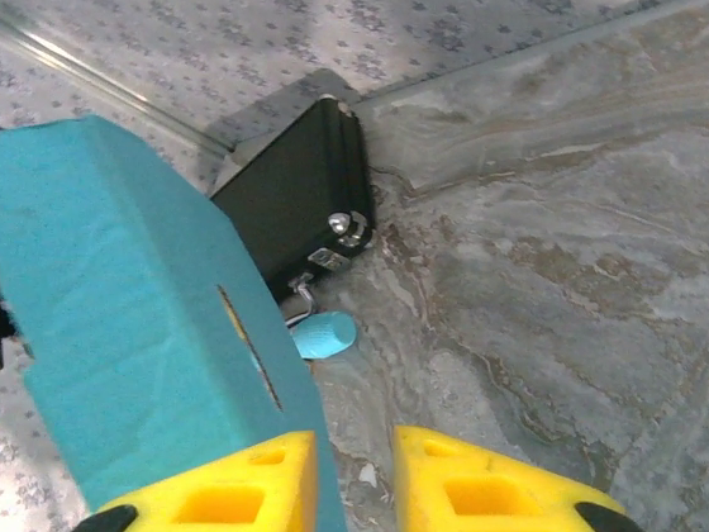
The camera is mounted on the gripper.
Q1. From where this photo was taken, how far away is the box at (133, 289)? Give it in cm. Answer in a sentence.
A1. The camera is separated from the box at (133, 289) by 11.6 cm.

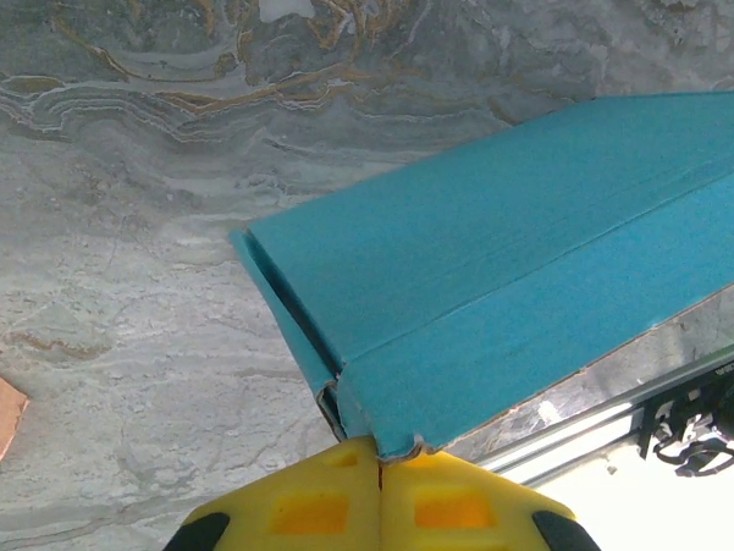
Q2. From where this photo was taken, how far away is the box at (500, 259)? Give it in cm. Answer in a sentence.
A2. The camera is separated from the box at (500, 259) by 11.9 cm.

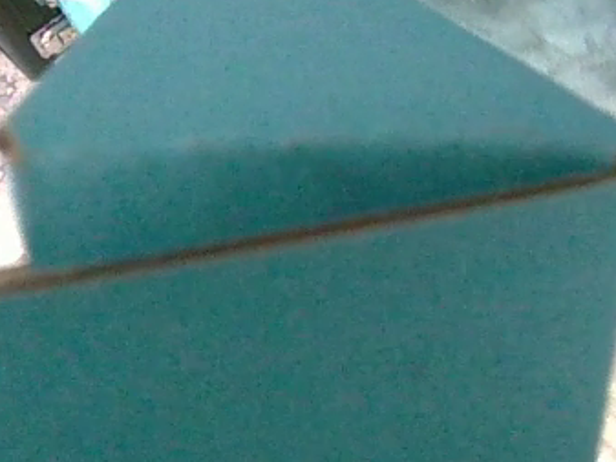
Q3. From where this photo was taken, how far away is the spot at pixel (371, 375)? Give it in cm. Answer in a sentence.
A3. The camera is separated from the spot at pixel (371, 375) by 4.7 cm.

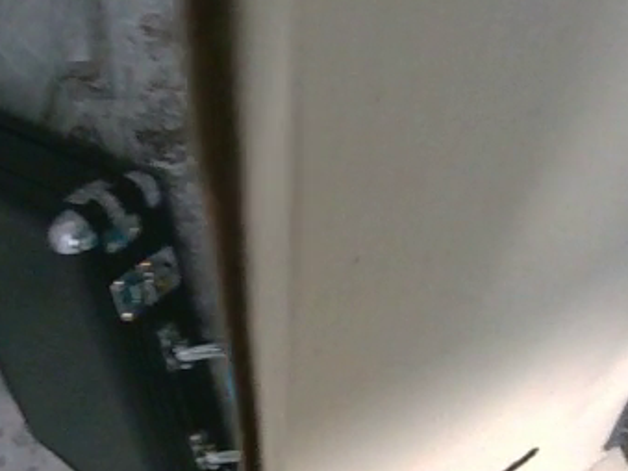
Q4. From where this photo was taken, how far away is the spot at pixel (152, 345)? Give it in cm. Answer in a sentence.
A4. The camera is separated from the spot at pixel (152, 345) by 39.6 cm.

